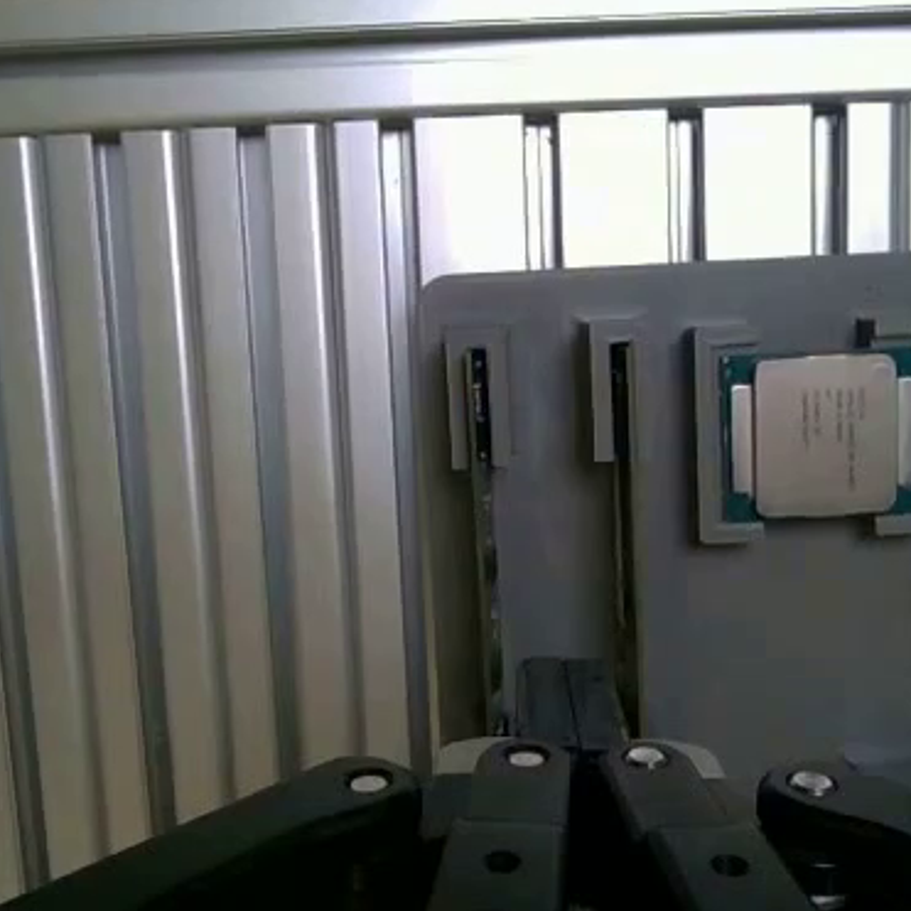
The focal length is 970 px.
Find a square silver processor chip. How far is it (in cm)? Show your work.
Position in the image: (826, 411)
Endpoints: (824, 357), (828, 514)
Size in pixels = √((828 - 824)² + (514 - 357)²) = 157 px
Real size ≈ 4.1 cm
Distance = focal length · real size / size in pixels = 970 · 4.1 / 157 = 25.3 cm
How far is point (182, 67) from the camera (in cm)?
26.5
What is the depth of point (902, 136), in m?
0.267
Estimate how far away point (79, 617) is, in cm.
28.2
